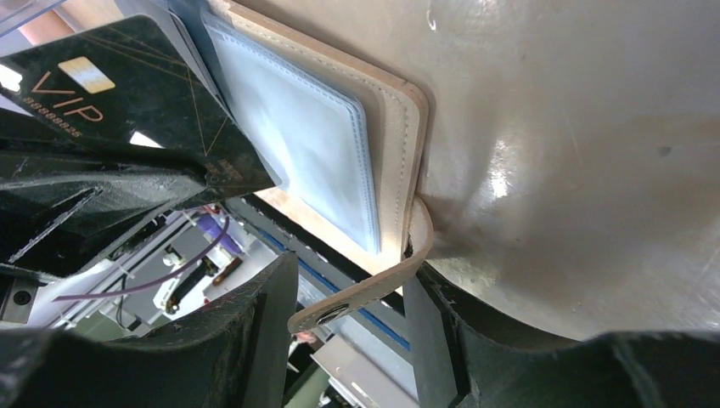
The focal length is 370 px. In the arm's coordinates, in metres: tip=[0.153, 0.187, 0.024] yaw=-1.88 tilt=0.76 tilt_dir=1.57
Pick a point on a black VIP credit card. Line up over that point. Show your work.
Black VIP credit card: pixel (106, 84)
Spot straight below the gripper: (366, 240)
Error right in the image ≈ -0.073 m
Error up in the image ≈ 0.064 m
Image right, in the arm's axes = (cos(yaw), sin(yaw)) = (cos(-1.88), sin(-1.88)) = (-0.304, -0.953)
Image up, in the arm's axes = (-sin(yaw), cos(yaw)) = (0.953, -0.304)
Move = error right · image right + error up · image up = -0.073 · (-0.304, -0.953) + 0.064 · (0.953, -0.304) = (0.083, 0.050) m
New position = tip + move = (0.153, 0.187) + (0.083, 0.050) = (0.236, 0.237) m
Distance to move = √(0.083² + 0.050²) = 0.097 m
Already lined up (within 0.02 m)? 0.097 ≥ 0.02, so no
